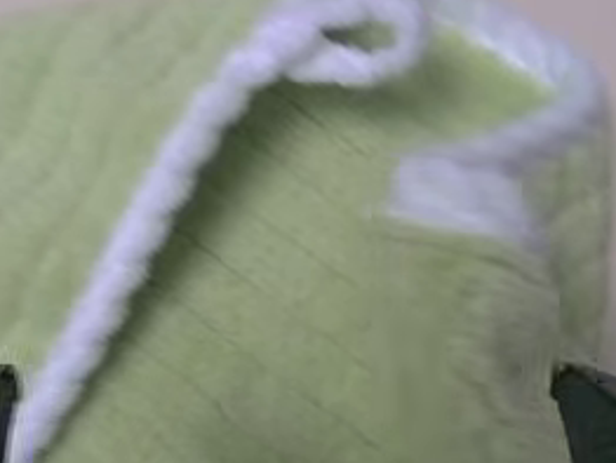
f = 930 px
The distance between the lens and the spot at (31, 438) is 19.5 centimeters.
The distance between the lens and the spot at (365, 388) is 20.3 centimeters.
The spot at (149, 379) lies at roughly 20.4 centimeters from the camera.
